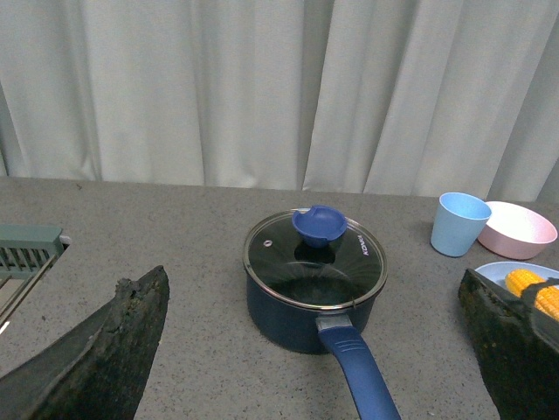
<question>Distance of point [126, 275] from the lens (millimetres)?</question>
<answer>483</answer>
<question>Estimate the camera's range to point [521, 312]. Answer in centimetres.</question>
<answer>7.7</answer>
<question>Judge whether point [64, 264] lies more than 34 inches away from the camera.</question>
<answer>no</answer>
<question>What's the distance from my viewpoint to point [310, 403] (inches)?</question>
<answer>13.7</answer>
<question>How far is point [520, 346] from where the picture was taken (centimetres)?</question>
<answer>7.5</answer>
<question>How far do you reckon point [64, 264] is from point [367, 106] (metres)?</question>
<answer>0.553</answer>
